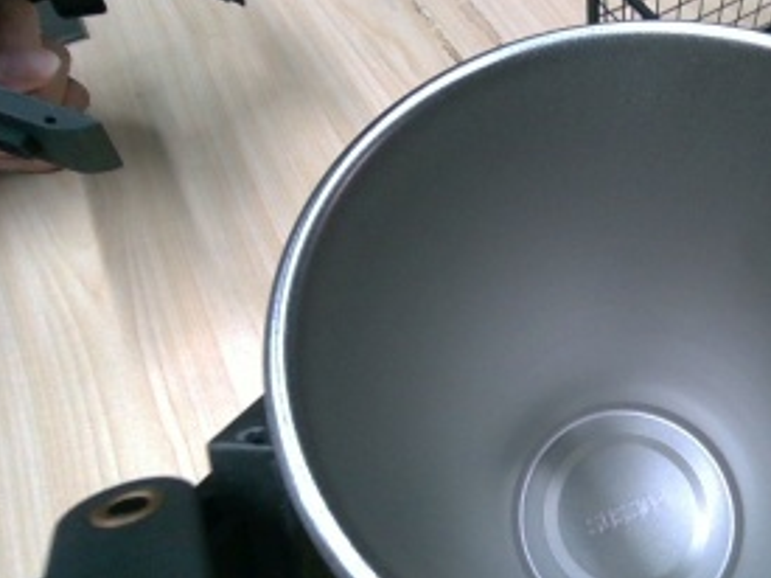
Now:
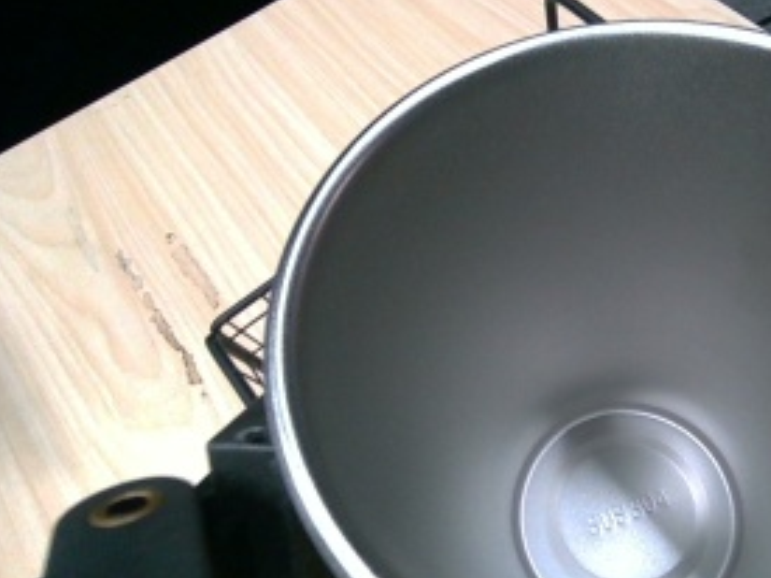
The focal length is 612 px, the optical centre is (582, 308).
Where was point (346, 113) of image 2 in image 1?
out of view
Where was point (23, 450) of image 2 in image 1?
[338, 120]
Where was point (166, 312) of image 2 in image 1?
[456, 45]
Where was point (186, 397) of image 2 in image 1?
hidden
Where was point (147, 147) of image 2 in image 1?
out of view
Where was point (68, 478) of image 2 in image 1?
hidden
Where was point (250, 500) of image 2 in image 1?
on the gripper
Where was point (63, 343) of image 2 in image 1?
[367, 55]
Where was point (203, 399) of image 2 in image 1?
hidden
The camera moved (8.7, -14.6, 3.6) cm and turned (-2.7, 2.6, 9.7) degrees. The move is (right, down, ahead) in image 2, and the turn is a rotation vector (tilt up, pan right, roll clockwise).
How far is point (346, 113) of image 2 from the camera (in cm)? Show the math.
Same point in image 1: out of view, so can't triangulate
Depth ~ 33.1 cm
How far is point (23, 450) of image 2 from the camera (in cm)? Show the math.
Same point in image 1: (338, 120)
Lens distortion: small
Corrected for the turn = (338, 120) rotated by (2.7, -2.6, -9.7) degrees = (270, 132)
Disparity in y = 132 - 450 = -318 px
Pixels from centre = 132 - 308 = -176 px
Depth = (focal length * move down - pixels from centre * move ahead) / disparity = (612 * (-14.6) - (-176) * 3.6) / (-318) = (-8935.2 - (-633.6)) / (-318) = -8301.6 / (-318) = 26.1 cm
